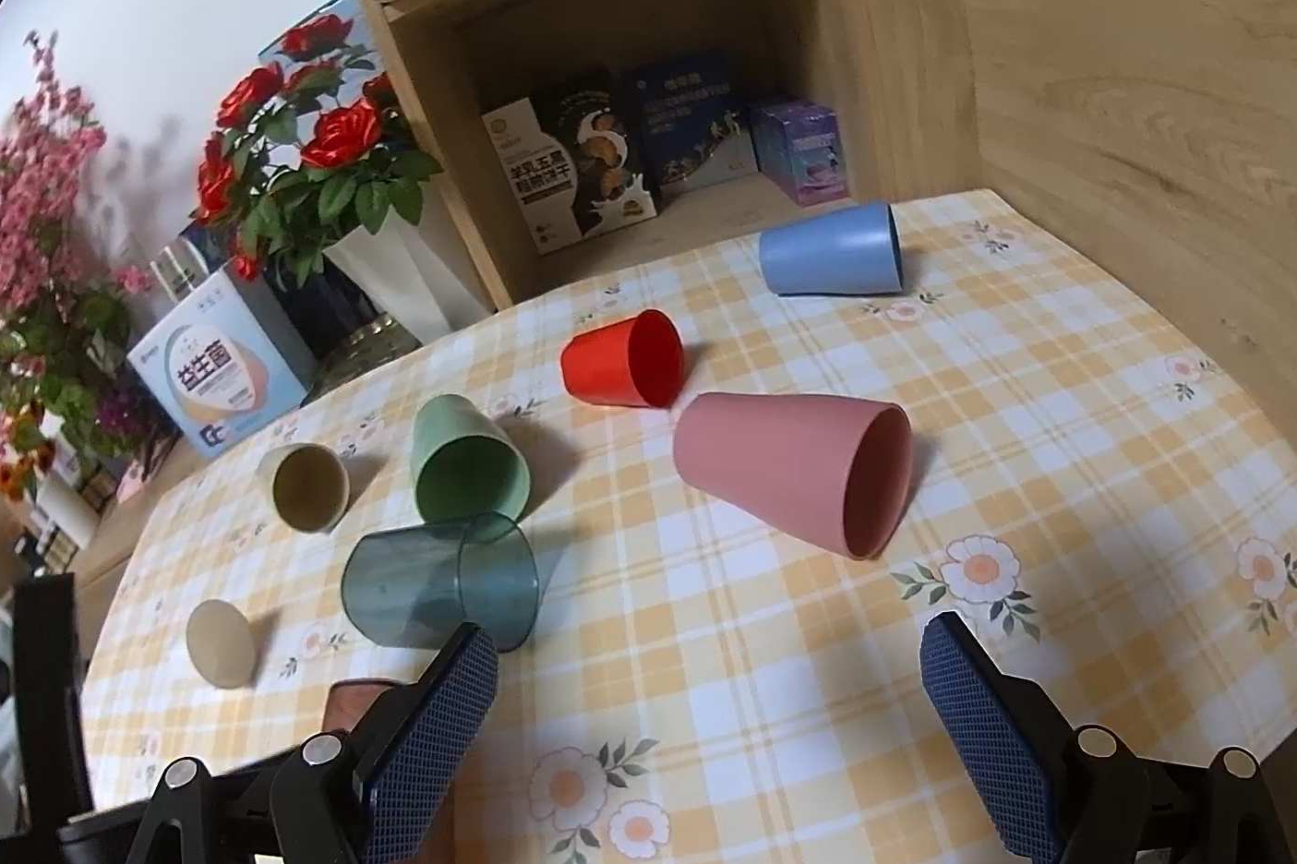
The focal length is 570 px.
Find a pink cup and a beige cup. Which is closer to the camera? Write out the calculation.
Pink cup: at (823, 467), depth ≈ 22.6 cm
Beige cup: at (306, 484), depth ≈ 38.3 cm
Compare the depths: 22.6 < 38.3
Closer: pink cup
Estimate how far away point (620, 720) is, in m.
0.237
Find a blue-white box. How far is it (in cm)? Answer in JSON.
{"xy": [223, 363], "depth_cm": 57.7}
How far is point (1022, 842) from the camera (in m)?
0.063
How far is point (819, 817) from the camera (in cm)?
18.9
